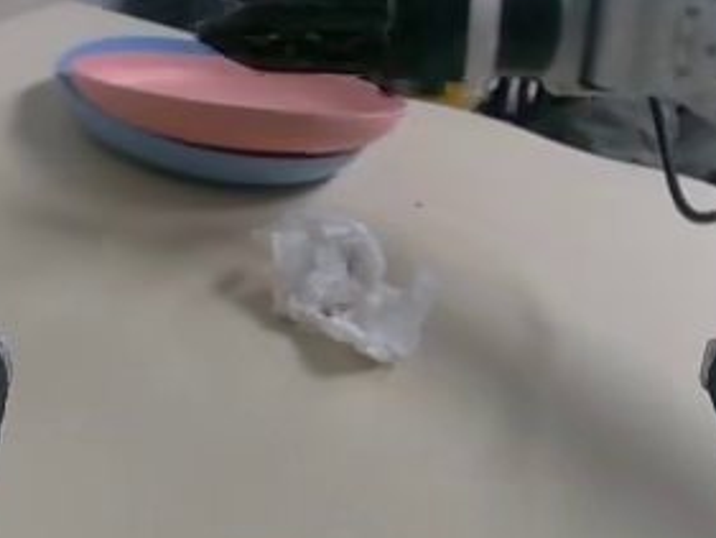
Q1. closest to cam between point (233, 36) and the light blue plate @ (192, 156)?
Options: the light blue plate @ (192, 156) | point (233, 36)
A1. point (233, 36)

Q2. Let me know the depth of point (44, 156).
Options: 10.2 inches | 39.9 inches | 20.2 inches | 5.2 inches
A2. 20.2 inches

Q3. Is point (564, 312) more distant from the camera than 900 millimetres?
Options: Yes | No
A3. No

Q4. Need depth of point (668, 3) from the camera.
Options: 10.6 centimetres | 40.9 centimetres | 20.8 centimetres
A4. 40.9 centimetres

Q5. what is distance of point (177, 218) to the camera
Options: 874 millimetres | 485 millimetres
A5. 485 millimetres

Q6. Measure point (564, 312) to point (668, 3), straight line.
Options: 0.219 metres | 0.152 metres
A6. 0.152 metres

